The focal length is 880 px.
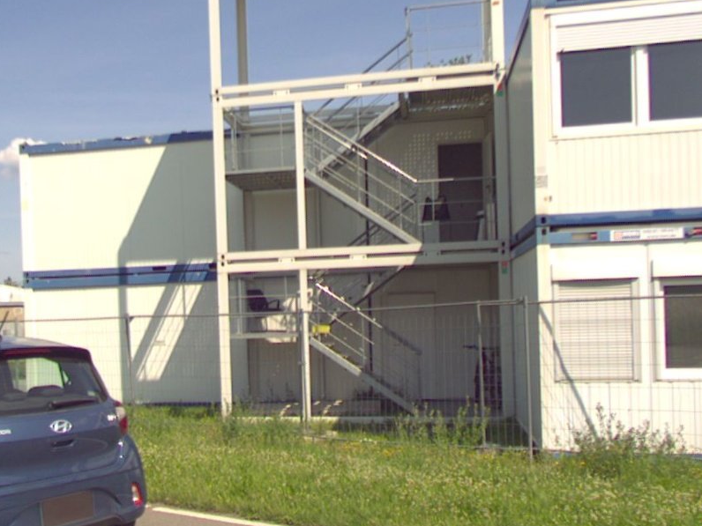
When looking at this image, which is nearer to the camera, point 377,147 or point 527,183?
point 527,183

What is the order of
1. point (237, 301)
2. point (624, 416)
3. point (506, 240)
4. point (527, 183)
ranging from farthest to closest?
point (237, 301), point (506, 240), point (527, 183), point (624, 416)

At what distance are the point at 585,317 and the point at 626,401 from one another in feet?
3.52

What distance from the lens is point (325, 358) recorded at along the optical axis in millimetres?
17312

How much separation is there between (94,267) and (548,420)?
10.5 metres

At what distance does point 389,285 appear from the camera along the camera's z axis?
17394 millimetres

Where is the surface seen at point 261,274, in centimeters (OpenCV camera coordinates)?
(-157, 19, 1515)

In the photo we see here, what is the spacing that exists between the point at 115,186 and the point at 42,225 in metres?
1.79

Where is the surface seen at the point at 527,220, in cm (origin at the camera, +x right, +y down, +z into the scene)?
(232, -54, 1238)

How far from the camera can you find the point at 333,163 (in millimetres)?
17187

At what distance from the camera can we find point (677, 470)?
828cm

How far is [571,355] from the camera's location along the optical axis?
36.3 ft

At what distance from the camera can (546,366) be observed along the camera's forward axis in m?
11.1

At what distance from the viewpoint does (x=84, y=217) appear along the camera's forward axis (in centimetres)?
1797

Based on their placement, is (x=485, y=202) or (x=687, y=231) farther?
(x=485, y=202)

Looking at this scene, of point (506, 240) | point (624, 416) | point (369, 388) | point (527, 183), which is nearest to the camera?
point (624, 416)

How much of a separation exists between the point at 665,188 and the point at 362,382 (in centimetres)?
600

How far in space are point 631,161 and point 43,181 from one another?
12.0m

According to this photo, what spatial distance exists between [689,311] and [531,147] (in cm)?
302

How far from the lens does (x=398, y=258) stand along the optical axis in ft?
48.8

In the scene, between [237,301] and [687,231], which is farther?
[237,301]

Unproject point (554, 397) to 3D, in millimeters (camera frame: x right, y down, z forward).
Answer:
(2401, 1595, 11010)

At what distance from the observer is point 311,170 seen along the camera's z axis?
15121 mm
